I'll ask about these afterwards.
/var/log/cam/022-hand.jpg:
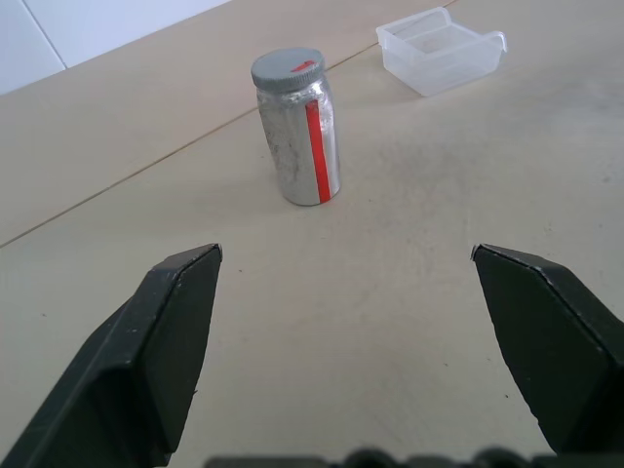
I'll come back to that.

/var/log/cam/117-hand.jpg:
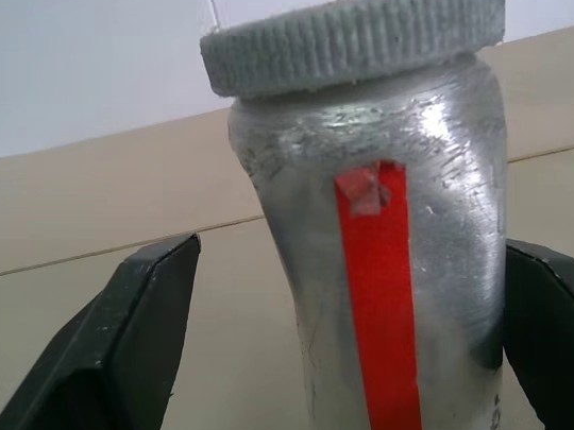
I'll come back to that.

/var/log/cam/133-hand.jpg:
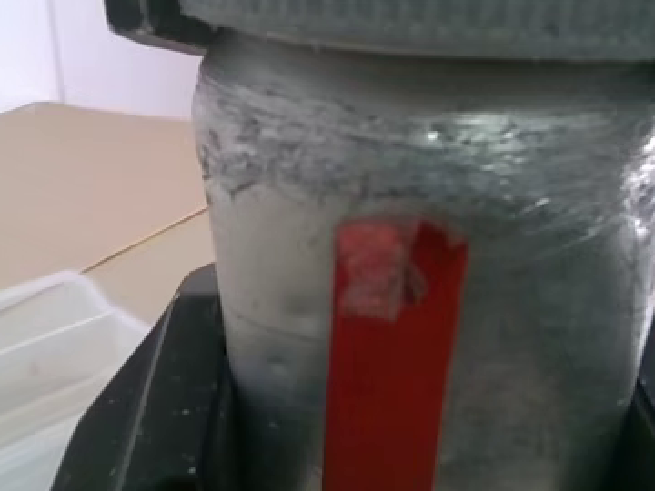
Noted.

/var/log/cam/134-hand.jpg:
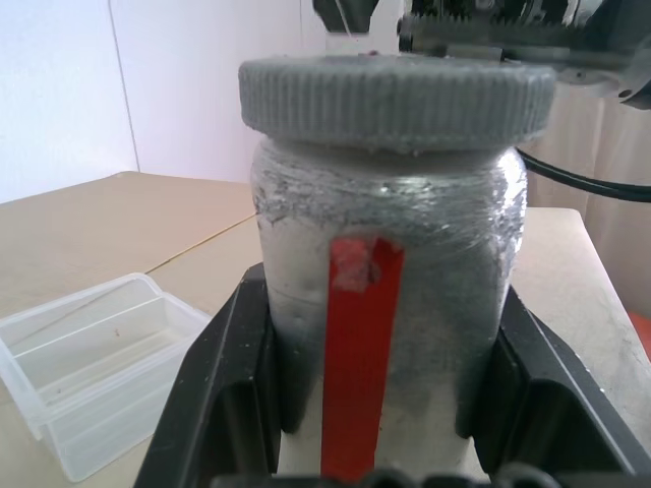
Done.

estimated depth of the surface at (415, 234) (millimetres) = 55
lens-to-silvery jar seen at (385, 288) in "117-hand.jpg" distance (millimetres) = 61
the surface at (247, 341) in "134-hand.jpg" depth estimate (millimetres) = 64
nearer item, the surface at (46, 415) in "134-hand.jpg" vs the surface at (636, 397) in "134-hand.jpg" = surface at (46, 415) in "134-hand.jpg"
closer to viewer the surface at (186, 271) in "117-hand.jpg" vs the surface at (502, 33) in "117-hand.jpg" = surface at (502, 33) in "117-hand.jpg"
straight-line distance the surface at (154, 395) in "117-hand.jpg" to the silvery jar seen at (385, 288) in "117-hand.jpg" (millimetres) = 42
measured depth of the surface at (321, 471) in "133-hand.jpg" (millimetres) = 64
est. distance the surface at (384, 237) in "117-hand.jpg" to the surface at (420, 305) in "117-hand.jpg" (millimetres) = 12
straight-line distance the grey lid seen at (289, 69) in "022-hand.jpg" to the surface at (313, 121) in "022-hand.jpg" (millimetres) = 37
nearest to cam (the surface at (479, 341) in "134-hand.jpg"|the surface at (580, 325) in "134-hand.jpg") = surface at (479, 341) in "134-hand.jpg"
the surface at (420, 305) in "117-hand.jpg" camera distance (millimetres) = 63
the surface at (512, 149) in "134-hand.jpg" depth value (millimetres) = 60
